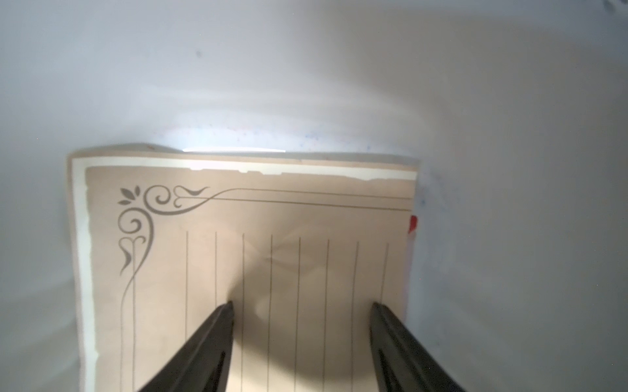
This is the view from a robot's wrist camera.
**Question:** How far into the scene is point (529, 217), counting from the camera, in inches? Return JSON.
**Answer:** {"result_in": 3.7}

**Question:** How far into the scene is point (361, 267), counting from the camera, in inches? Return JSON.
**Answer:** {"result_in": 3.6}

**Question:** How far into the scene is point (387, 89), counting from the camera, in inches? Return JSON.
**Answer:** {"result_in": 3.6}

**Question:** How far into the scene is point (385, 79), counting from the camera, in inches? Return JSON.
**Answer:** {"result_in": 3.6}

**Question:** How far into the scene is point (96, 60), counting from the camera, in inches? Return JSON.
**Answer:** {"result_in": 3.5}

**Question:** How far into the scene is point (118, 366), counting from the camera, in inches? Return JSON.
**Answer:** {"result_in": 3.8}

